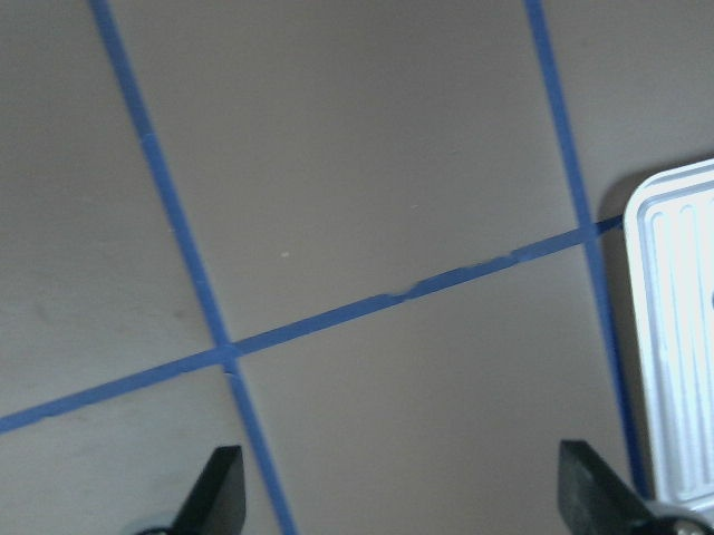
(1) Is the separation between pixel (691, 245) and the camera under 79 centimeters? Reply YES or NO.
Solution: YES
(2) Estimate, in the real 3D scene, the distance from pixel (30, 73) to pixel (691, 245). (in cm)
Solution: 41.6 centimeters
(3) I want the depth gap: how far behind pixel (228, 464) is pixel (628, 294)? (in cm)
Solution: 21.2 centimeters
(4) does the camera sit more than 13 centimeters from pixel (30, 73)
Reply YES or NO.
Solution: YES
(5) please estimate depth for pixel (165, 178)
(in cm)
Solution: 30.3 centimeters
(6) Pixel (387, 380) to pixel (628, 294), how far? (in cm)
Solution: 17.1 centimeters
